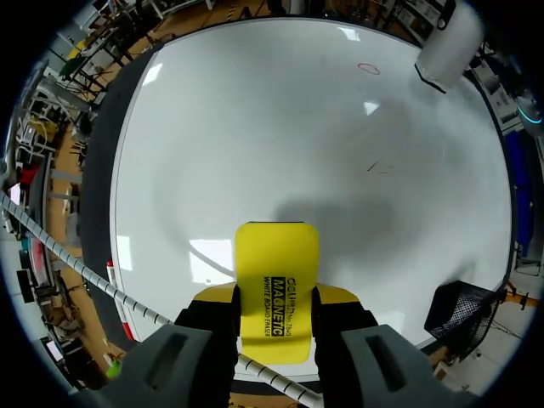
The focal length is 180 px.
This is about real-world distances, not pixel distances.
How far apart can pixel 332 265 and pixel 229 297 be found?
0.115 metres

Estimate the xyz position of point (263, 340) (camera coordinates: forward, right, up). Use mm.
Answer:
(88, -8, -82)

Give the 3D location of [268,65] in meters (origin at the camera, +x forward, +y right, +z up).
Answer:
(0.182, -0.011, 0.187)

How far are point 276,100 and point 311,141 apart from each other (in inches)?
2.53

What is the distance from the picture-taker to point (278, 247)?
93mm

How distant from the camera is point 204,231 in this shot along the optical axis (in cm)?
17.0

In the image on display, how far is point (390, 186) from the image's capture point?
16.4 cm

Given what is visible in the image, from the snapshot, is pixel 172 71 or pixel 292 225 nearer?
pixel 292 225

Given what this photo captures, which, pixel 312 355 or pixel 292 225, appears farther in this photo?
pixel 312 355

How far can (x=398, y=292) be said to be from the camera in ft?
0.509

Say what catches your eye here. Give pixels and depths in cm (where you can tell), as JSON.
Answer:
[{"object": "eraser", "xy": [276, 290], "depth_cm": 9.1}, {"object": "probe", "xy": [446, 47]}]

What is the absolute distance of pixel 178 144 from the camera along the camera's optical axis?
0.179 metres

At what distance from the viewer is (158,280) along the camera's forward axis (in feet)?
0.556

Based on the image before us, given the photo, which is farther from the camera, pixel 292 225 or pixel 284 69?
pixel 284 69

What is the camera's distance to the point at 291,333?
0.292ft

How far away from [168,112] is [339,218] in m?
0.248

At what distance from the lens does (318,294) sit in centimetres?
8.6

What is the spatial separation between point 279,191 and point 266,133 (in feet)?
0.205
